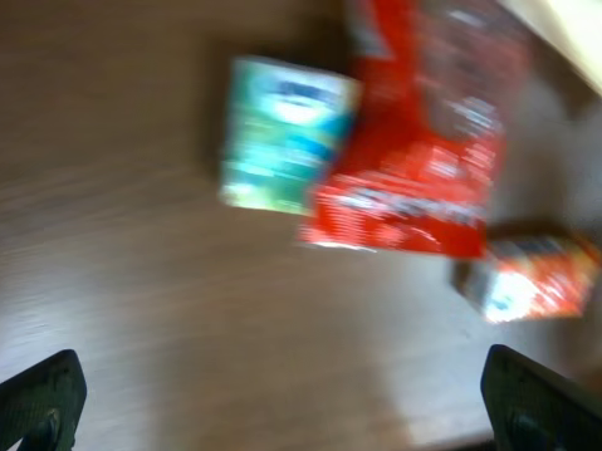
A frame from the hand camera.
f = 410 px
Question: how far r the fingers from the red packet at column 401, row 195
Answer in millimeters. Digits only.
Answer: 134

